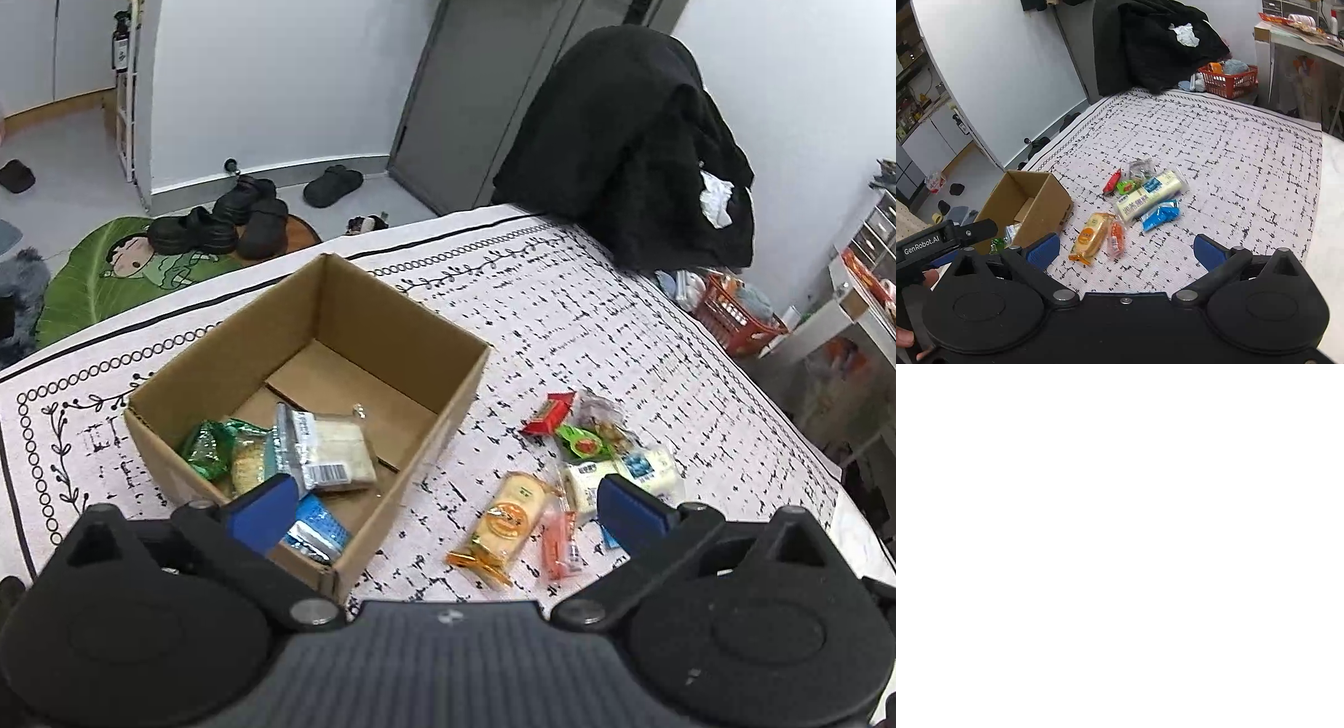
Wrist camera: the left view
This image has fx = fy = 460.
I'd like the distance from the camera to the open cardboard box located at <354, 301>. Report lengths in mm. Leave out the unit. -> 342
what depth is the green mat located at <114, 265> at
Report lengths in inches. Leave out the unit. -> 35.0
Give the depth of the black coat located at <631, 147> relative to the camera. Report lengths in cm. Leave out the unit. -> 54.4
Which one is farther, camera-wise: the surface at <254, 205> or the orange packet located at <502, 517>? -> surface at <254, 205>
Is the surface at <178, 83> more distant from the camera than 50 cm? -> yes
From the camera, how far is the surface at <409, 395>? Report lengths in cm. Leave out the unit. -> 37.1
